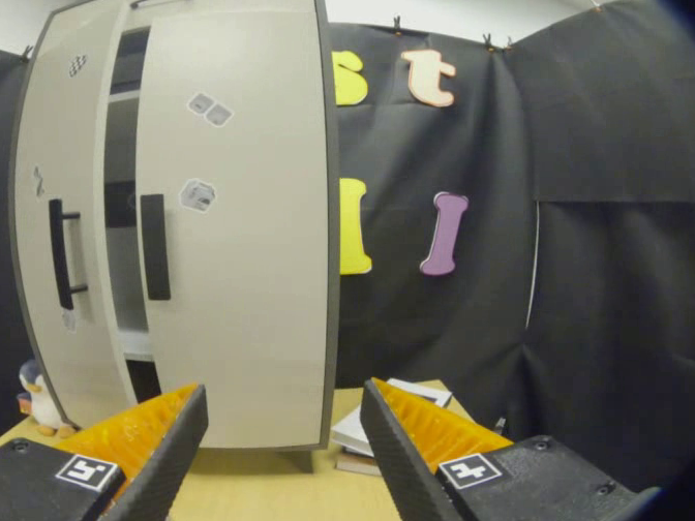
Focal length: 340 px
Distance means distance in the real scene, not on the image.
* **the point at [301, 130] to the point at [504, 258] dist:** 90.4 centimetres
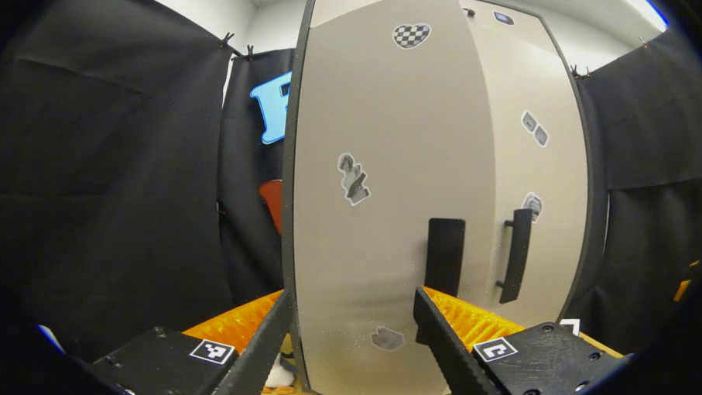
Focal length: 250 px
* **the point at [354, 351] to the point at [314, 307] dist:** 9.2 centimetres
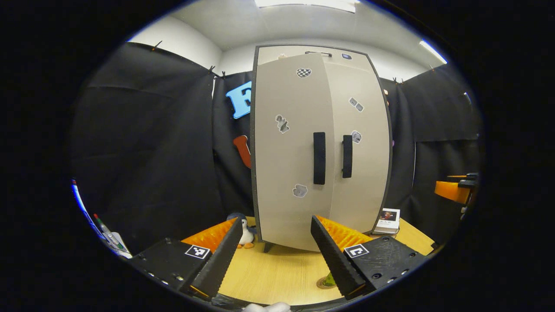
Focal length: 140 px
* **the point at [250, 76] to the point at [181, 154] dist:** 92.0 centimetres
